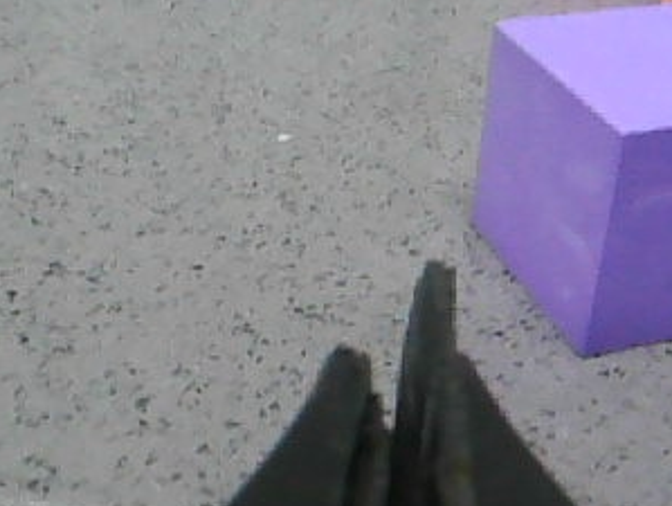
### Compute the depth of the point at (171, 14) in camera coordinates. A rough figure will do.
41 cm.

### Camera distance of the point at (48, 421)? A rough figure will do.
23 cm.

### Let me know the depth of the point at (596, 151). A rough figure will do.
23 cm.

